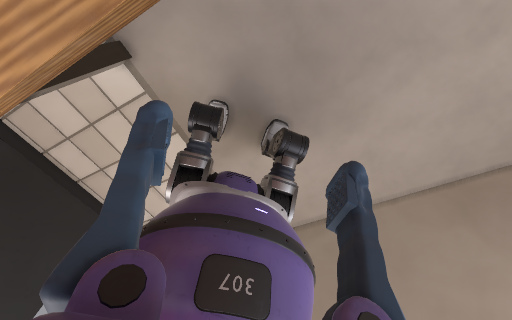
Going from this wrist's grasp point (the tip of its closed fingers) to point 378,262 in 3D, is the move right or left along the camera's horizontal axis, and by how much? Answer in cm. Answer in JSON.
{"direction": "right", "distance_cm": 4.5}

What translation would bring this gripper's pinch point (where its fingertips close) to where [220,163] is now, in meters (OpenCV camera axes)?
(-0.220, 0.027, 1.232)

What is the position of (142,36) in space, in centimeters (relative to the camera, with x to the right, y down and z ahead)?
(-50.8, -55.2, 99.1)

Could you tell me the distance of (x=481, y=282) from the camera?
97.2 centimetres

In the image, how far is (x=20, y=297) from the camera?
1.07 m

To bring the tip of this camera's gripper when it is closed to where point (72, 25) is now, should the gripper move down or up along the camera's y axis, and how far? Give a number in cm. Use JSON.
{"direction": "up", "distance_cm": 17.1}

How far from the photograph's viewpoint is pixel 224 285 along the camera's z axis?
33.1cm

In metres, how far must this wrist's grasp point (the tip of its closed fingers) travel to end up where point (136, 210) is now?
0.08

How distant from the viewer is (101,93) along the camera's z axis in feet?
3.73

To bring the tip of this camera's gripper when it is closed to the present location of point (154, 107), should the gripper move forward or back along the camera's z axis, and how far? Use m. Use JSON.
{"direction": "back", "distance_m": 0.026}

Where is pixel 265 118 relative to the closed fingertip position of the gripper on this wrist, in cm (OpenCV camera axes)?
(5.0, -21.7, 105.3)

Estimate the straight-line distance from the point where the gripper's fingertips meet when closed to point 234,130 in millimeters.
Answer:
1119

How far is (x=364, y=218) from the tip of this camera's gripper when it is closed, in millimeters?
68

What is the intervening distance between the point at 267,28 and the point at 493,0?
891 millimetres

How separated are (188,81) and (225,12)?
1.151ft

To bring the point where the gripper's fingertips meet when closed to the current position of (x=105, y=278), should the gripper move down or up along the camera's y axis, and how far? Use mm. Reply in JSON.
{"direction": "down", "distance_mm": 31}

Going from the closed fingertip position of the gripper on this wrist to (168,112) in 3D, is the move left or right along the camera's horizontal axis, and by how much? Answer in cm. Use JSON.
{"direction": "left", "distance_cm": 4.5}

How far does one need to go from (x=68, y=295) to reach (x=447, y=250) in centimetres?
152.9

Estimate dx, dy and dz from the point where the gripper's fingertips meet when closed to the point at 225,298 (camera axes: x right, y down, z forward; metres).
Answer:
(-0.045, 0.205, 0.184)

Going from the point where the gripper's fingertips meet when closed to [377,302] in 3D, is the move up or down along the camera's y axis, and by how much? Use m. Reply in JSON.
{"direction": "down", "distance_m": 0.049}
